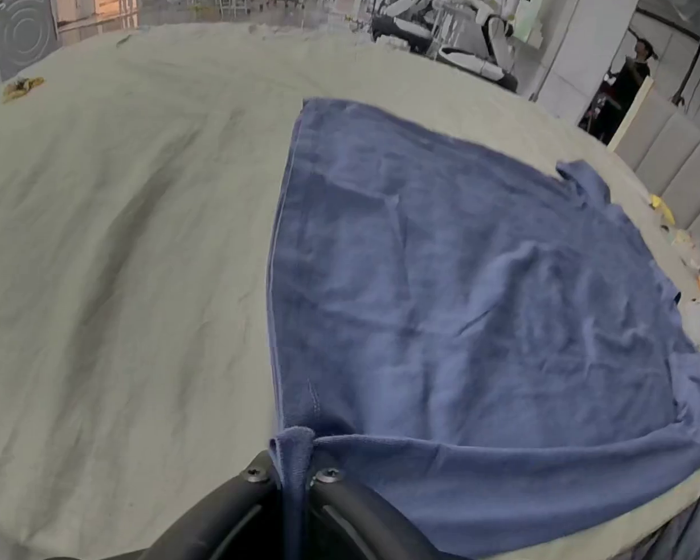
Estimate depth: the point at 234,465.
Around 12.7 centimetres

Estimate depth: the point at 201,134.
Around 28.5 centimetres

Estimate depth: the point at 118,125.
Around 27.5 centimetres

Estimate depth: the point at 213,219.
Around 21.6 centimetres

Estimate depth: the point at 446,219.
Around 27.7 centimetres

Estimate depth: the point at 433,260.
Around 24.0 centimetres

